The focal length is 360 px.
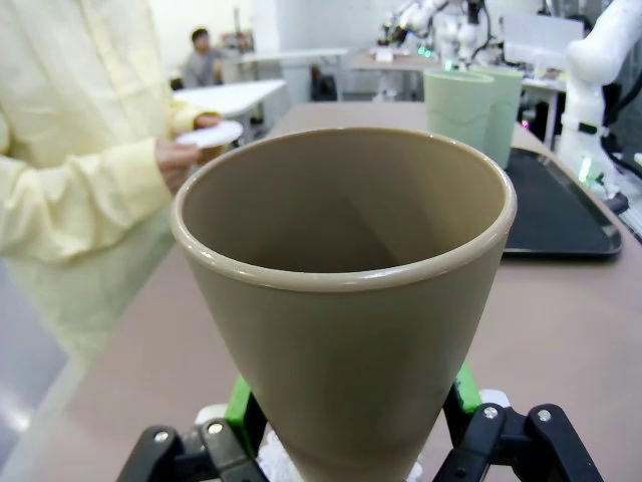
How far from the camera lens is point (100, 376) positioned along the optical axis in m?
0.252

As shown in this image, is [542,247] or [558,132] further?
[558,132]

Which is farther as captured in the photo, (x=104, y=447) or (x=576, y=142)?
(x=576, y=142)

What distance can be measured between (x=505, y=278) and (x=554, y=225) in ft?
0.487

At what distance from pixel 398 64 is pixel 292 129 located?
158.6 centimetres

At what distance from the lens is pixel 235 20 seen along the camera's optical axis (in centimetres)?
371.6

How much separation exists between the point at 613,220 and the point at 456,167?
483 mm

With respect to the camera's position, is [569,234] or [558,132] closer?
[569,234]

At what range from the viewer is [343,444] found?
9.7 cm

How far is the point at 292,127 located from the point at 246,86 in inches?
32.54

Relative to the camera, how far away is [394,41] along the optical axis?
211.4 cm

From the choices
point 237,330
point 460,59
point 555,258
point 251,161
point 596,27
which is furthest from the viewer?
point 460,59

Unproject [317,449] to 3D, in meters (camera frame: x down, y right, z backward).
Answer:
(0.064, -0.001, -0.104)

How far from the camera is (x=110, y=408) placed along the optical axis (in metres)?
0.227

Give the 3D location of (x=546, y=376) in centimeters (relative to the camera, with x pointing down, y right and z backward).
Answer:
(9.7, 17.0, -22.7)

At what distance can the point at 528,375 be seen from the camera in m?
0.232

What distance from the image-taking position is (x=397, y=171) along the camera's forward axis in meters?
0.120

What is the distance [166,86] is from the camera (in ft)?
1.836

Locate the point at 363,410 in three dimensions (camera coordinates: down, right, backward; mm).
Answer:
(40, 11, -84)

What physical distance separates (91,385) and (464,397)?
278 millimetres

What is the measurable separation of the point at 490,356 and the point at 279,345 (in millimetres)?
235

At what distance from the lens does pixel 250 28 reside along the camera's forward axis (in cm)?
390.4

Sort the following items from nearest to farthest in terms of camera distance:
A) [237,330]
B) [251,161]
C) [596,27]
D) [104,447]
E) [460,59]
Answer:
[237,330], [251,161], [104,447], [596,27], [460,59]
